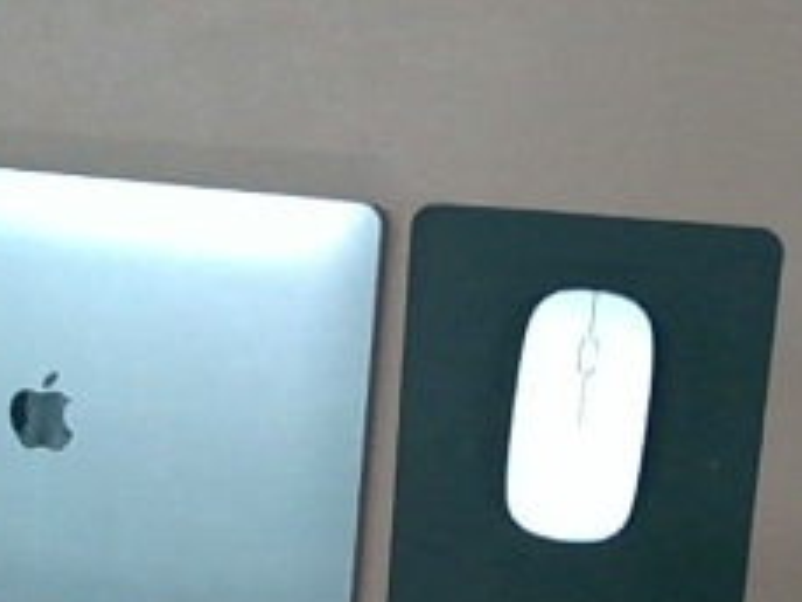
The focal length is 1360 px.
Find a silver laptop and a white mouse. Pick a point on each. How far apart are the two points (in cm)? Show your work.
Silver laptop: pixel (71, 400), depth ≈ 62.4 cm
White mouse: pixel (583, 365), depth ≈ 60.0 cm
Gap across the image ≈ 23.3 cm
Depth gap = 62.4 - 60.0 = 2.4 cm
Straight-line distance = √(gap across the image² + depth gap²) = √(23.3² + 2.4²) = 23.4 cm
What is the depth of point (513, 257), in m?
0.604
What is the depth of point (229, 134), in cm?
60.4
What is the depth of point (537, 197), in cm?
59.8
